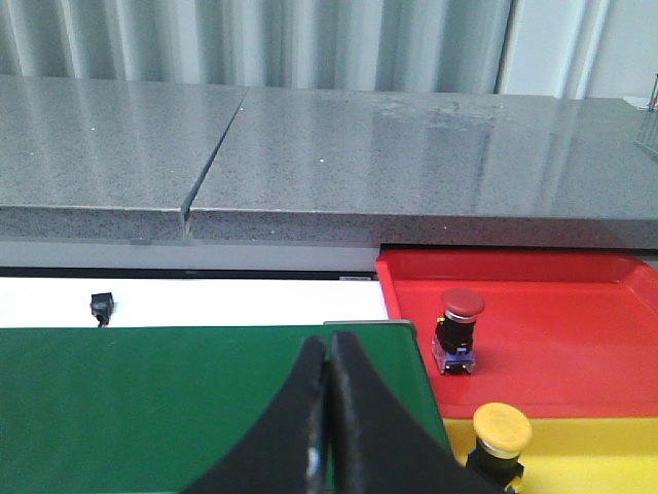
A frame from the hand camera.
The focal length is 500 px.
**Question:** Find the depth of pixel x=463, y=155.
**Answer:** about 29.8 inches

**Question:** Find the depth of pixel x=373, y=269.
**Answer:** about 24.7 inches

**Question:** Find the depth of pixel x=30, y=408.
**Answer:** about 13.5 inches

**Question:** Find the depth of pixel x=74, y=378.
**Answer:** about 14.4 inches

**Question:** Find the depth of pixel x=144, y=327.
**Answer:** about 16.4 inches

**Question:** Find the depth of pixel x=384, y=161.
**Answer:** about 28.3 inches

